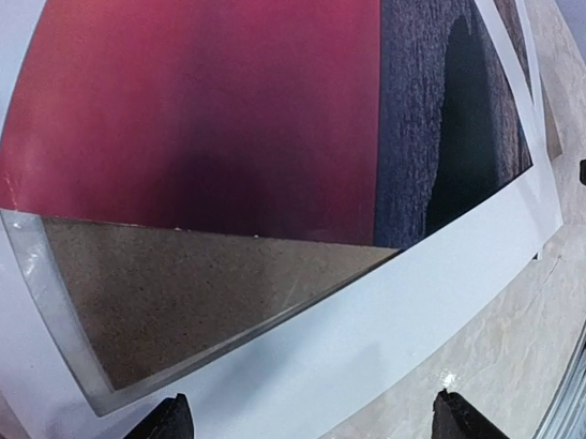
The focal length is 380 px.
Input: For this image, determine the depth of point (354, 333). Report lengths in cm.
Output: roughly 14.1 centimeters
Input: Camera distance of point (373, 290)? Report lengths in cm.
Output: roughly 14.6 centimeters
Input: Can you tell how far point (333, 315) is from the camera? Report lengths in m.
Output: roughly 0.137 meters
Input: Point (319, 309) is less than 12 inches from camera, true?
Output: yes
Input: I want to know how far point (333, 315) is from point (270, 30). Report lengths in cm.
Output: roughly 10.8 centimeters
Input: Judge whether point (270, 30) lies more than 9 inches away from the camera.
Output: no
